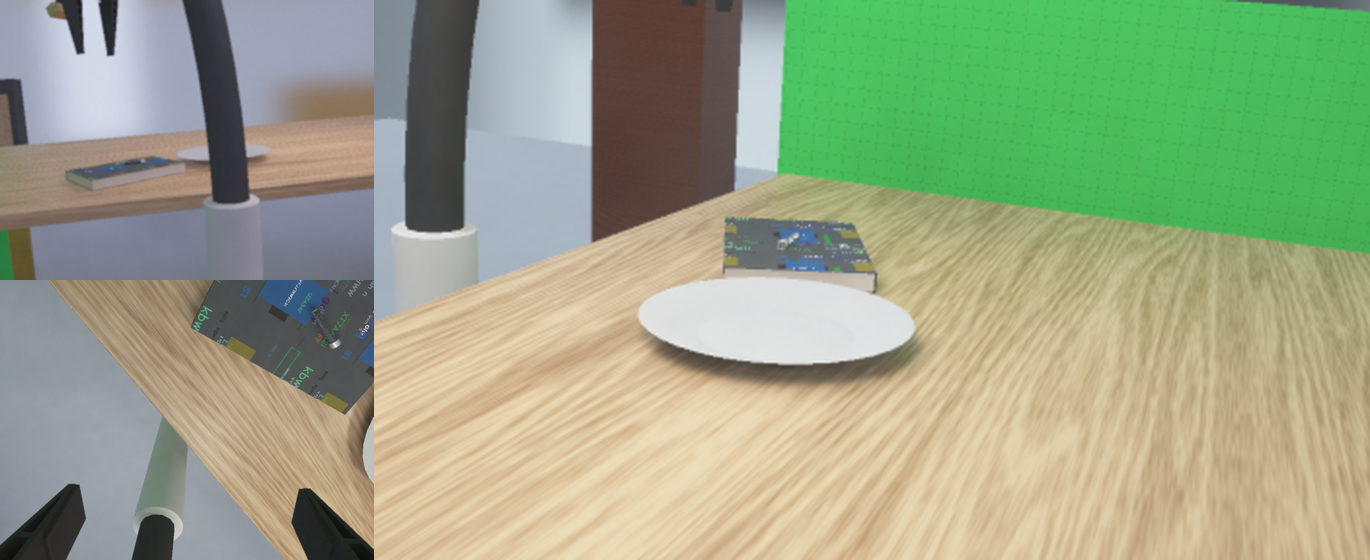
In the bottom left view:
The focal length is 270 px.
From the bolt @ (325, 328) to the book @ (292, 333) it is 3.6 cm.
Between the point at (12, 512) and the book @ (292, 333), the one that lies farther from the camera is the point at (12, 512).
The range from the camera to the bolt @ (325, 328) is 30.7 cm.
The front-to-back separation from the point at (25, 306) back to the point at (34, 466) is 32.3 cm.
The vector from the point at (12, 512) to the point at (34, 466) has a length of 37.1 cm.
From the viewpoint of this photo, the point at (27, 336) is 106.5 cm away.
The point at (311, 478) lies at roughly 43.8 cm from the camera.
